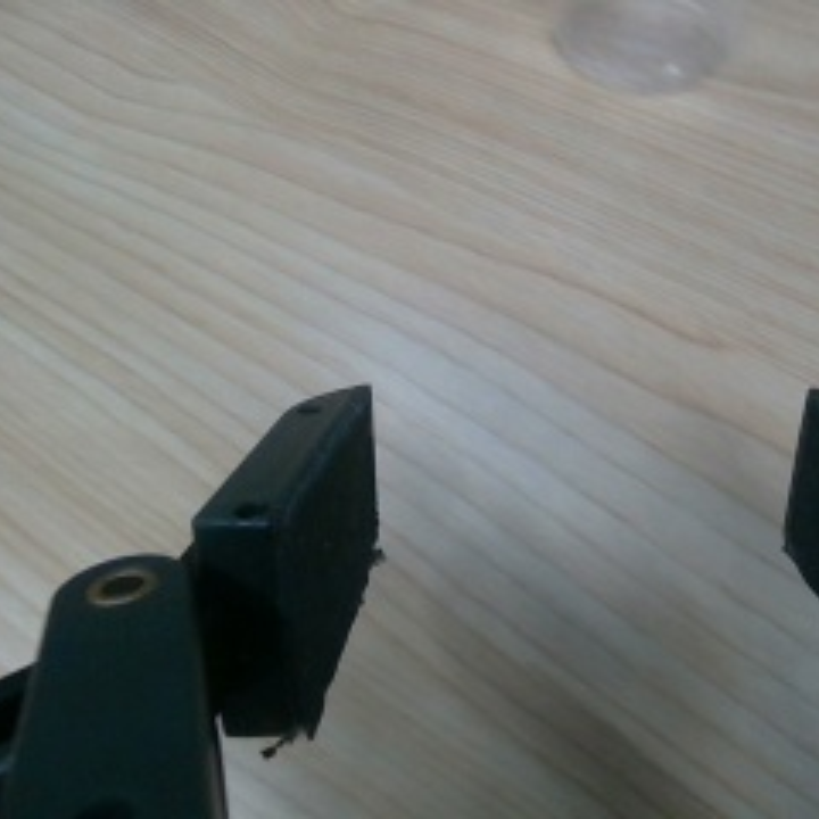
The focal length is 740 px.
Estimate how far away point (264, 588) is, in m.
0.067
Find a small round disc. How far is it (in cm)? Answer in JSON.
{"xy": [643, 39], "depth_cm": 20.1}
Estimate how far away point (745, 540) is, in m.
0.129
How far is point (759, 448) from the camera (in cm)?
13.8
